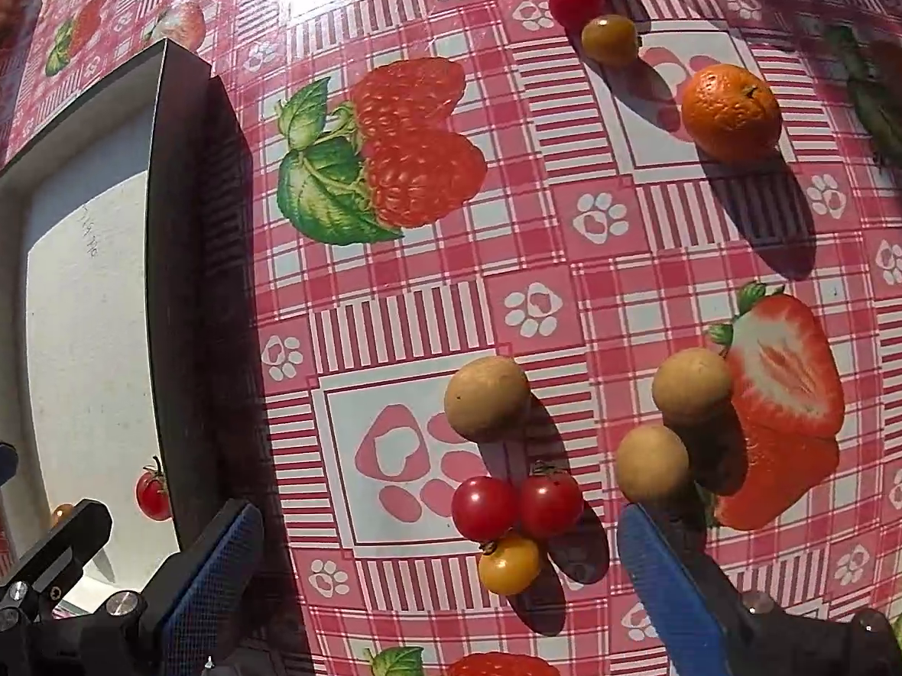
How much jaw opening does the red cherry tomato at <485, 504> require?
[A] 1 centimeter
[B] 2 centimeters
B
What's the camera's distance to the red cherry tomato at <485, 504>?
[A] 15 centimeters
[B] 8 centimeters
A
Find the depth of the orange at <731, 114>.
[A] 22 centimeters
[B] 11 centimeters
B
